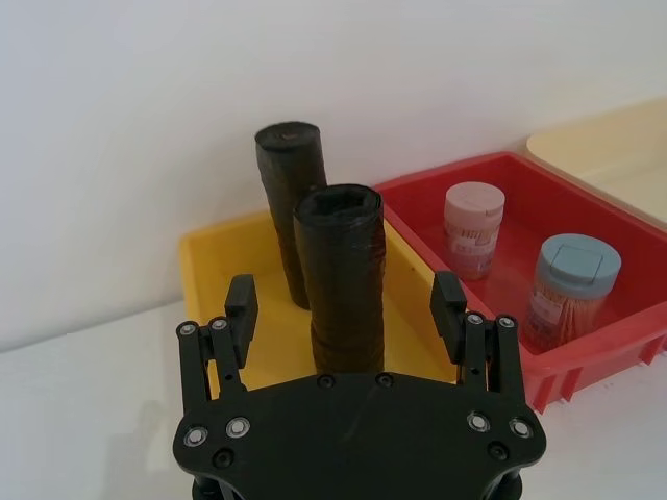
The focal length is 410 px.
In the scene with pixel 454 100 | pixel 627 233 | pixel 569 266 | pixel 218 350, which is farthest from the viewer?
pixel 454 100

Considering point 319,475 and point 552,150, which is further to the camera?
point 552,150

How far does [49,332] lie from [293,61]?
1.084 ft

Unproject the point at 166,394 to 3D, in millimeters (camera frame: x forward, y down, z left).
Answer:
(327, 114, 133)

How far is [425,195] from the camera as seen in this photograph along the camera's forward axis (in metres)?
0.444

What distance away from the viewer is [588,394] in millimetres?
301

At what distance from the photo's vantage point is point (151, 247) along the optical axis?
0.376m

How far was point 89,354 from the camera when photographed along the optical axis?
0.358m

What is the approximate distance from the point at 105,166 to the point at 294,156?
0.152 m

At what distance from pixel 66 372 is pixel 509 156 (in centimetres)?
48.8

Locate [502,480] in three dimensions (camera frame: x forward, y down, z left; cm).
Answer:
(10.1, 5.7, -4.2)

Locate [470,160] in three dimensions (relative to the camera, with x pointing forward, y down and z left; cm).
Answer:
(45.7, -10.1, -15.4)

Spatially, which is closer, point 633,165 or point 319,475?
point 319,475

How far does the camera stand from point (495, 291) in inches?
15.44

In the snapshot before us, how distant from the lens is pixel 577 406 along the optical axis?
0.292 metres

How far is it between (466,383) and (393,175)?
0.326 meters

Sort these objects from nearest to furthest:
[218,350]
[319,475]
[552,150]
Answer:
[319,475] < [218,350] < [552,150]

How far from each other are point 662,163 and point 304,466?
2.242 feet

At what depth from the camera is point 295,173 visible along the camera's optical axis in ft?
0.958

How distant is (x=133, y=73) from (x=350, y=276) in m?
0.211

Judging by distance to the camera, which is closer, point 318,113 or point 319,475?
point 319,475

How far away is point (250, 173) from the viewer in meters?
0.369

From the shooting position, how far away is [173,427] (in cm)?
30.2
